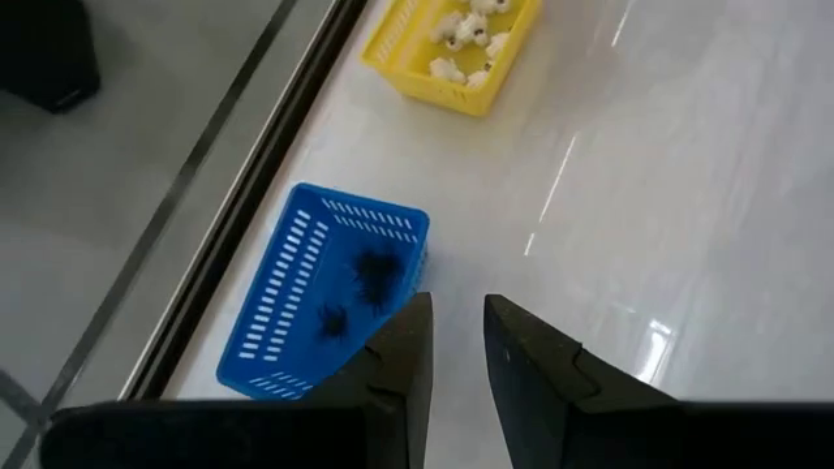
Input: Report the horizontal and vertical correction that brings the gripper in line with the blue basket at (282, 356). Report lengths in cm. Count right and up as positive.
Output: -12.2, -14.8
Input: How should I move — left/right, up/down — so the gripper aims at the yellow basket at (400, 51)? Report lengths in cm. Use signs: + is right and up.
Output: -2.9, +8.4
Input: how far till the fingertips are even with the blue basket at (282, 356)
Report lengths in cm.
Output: 18.7
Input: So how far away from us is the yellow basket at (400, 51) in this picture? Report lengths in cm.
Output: 37.4
